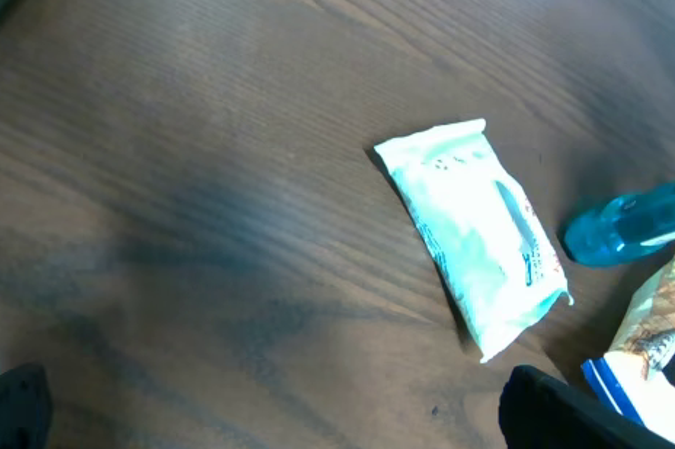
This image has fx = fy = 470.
> What depth does the camera see the white wipes pack near 467,204 at?
Around 24.1 cm.
> Does the white wipes pack near 467,204 measure less than 3 cm from side to side? Answer yes or no.
No.
> How long is the white wipes pack near 467,204?
Around 11.6 cm.
